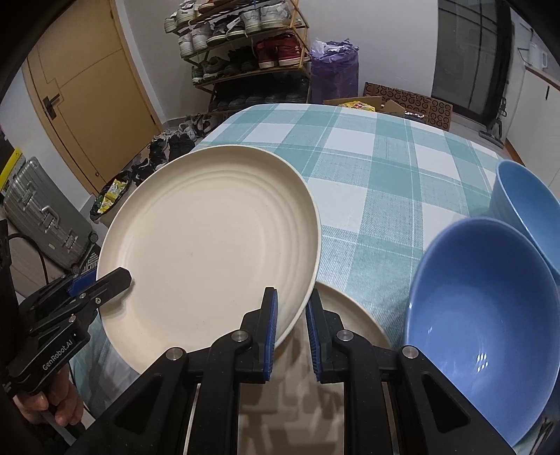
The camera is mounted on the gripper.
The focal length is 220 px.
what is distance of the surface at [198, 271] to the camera 0.152 m
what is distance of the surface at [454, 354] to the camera 0.127 m
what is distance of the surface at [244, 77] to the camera 0.976 m
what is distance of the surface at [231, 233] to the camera 0.162 m
